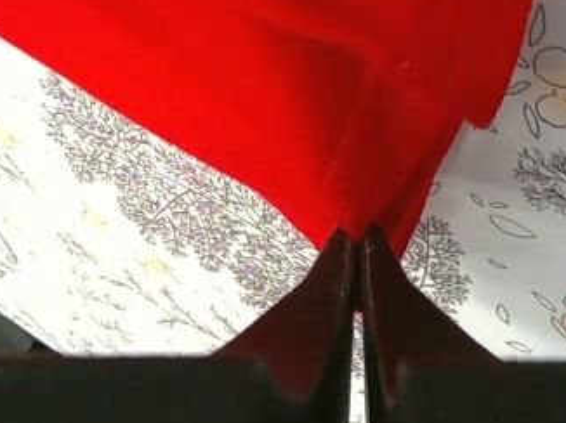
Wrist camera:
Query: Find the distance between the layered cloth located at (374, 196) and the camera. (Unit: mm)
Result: Maybe 149 mm.
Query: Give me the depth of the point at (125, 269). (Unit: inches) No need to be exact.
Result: The camera is 11 in from the point at (125, 269).
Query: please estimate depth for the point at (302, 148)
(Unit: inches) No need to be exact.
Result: About 6 in from the camera.
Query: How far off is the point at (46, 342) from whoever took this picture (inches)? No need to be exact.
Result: The point at (46, 342) sits about 16 in away.
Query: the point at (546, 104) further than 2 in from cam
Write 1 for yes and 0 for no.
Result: 1
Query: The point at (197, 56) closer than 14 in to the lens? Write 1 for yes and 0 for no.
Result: 1
